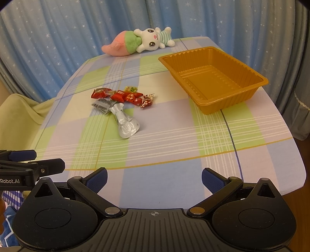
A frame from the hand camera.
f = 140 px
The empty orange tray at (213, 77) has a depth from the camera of 404 millimetres.
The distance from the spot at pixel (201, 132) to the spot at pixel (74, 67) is 1076 millimetres.
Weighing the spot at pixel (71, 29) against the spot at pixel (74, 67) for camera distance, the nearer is the spot at pixel (71, 29).
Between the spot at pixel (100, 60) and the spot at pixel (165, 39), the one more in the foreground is the spot at pixel (165, 39).
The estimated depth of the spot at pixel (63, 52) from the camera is 791 millimetres.
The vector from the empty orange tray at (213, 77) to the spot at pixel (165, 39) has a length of 373 millimetres.
